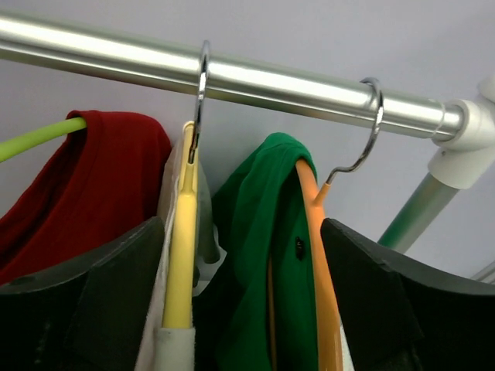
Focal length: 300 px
Question: Forward distance along the tool axis, fingertips to the shirt at 97,188 in m?
Answer: ~0.079 m.

Question: Find the left/right offset of the shirt at 97,188 relative to the tips of the gripper. Report lengths in m.
Answer: 0.125 m left.

